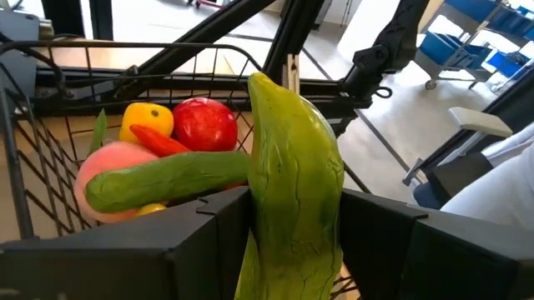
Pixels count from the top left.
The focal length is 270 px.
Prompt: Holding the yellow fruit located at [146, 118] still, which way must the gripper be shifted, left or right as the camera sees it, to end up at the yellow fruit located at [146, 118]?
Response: left

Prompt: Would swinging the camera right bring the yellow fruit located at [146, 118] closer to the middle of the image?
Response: no

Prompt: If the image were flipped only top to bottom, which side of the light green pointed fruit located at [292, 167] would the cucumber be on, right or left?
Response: left

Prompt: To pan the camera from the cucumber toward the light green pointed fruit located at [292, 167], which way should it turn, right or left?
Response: right

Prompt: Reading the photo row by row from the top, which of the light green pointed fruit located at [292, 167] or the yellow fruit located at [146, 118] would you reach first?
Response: the yellow fruit

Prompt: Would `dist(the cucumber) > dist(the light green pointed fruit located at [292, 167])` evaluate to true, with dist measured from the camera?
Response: yes

